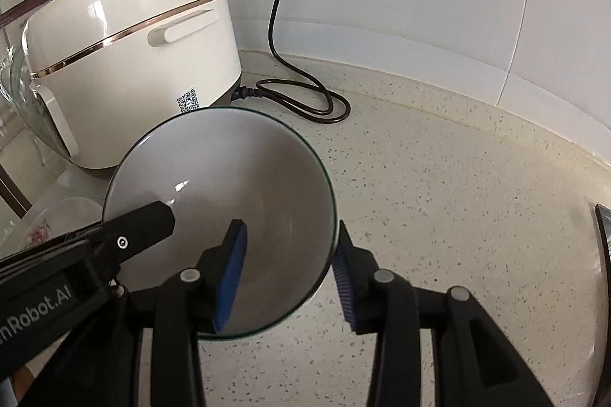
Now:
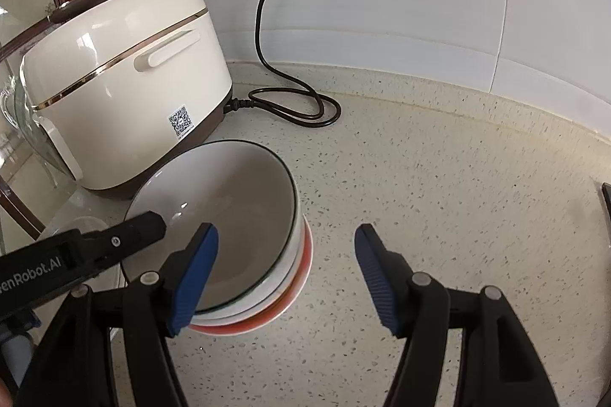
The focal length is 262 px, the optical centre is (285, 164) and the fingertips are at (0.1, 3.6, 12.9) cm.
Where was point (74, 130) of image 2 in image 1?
[75, 102]
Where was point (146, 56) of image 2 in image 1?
[162, 30]
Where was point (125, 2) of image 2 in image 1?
out of view
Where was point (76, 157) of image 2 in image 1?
[73, 131]
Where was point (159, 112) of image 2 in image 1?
[168, 92]
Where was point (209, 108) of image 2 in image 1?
[218, 93]
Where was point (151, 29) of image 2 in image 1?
[166, 5]
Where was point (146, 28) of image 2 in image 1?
[159, 4]
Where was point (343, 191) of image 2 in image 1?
[353, 189]
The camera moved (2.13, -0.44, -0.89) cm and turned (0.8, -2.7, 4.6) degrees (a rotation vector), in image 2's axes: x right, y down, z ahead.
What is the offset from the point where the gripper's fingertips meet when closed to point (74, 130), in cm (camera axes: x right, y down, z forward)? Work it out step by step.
In image 1: (75, 102)
Lens distortion: too large to triangulate
Estimated depth ≈ 19.8 cm
Right of the camera ≈ -21.1 cm
Down from the camera ≈ -3.4 cm
From the fingertips = (right, down, depth) - fingertips = (-21.1, -3.4, 19.8) - (0.1, 3.6, 12.9) = (-21.2, -7.0, 6.9) cm
Is that point where the fingertips would close? no
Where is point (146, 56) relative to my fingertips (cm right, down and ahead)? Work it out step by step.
In image 1: (162, 30)
Lens distortion: noticeable, but triangulation still works here
Without the rotation = (162, 30) rotated by (-0.8, 2.7, -4.6) degrees = (168, 47)
Shift in x = 168 - 146 = 22 px
Pixels from centre = 168 - 285 = -117 px
Depth = (focal length × move right - pixels from centre × move ahead) / shift = (262 × 2.13 - (-117) × (-0.89)) / 22 = (558.06 - 104.13) / 22 = 453.93 / 22 = 20.6 cm
Right of the camera ≈ -13.0 cm
Down from the camera ≈ -10.2 cm
From the fingertips = (right, down, depth) - fingertips = (-13.0, -10.2, 20.6) - (0.1, 3.6, 12.9) = (-13.1, -13.8, 7.7) cm
Is that point where the fingertips would close? no
